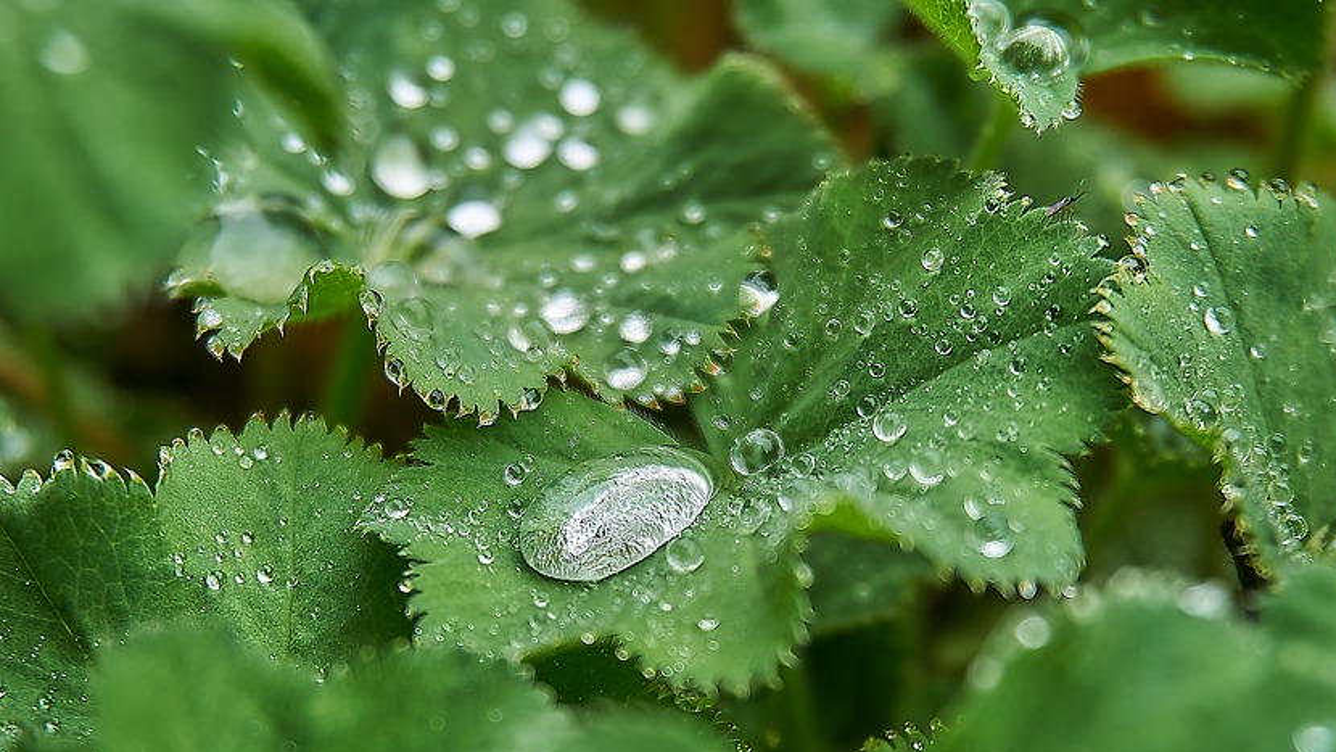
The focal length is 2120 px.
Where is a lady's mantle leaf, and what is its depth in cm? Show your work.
Pixel: (813, 432)
Edge pixels: (420, 625), (1103, 271)
Apparent span = √((1103 − 420)² + (625 − 271)²) = 769 px
Actual span ≈ 4.5 cm
Distance = focal length × actual span / apparent span = 2120 × 4.5 / 769 = 12.4 cm
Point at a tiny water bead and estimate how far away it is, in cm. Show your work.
Pixel: (614, 512)
Edge pixels: (522, 553), (709, 471)
Apparent span = √((709 − 522)² + (553 − 471)²) = 204 px
Actual span ≈ 1.2 cm
Distance = focal length × actual span / apparent span = 2120 × 1.2 / 204 = 12.5 cm
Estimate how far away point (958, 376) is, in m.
0.13
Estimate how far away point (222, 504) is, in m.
0.12
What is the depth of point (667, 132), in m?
0.15
